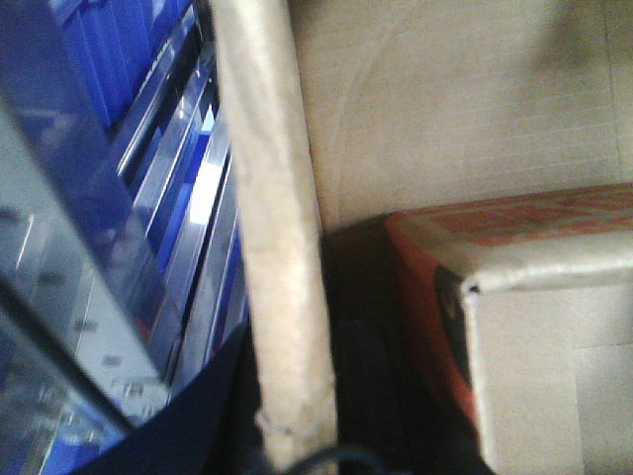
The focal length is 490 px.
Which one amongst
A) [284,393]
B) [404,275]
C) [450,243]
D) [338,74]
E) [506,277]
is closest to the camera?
[284,393]

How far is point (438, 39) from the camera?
232mm

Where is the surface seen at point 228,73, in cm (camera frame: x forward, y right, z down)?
(5.5, -0.8, -1.6)

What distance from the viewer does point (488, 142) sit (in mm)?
241

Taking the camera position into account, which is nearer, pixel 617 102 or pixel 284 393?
pixel 284 393

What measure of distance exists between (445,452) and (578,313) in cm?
20.6

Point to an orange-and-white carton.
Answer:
(514,298)

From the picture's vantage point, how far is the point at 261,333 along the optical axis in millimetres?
61

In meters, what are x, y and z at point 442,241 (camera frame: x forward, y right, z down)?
(0.122, 0.035, 0.007)

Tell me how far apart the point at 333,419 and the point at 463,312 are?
1.59 inches

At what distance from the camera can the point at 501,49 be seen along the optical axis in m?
0.231

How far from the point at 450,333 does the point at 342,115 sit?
0.511 ft

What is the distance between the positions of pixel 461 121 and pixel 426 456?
0.654 feet

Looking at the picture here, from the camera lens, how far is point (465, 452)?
68mm

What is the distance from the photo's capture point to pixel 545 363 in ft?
0.795

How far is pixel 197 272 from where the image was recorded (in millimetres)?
502

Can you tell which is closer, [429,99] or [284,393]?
[284,393]

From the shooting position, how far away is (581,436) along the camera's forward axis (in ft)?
0.806
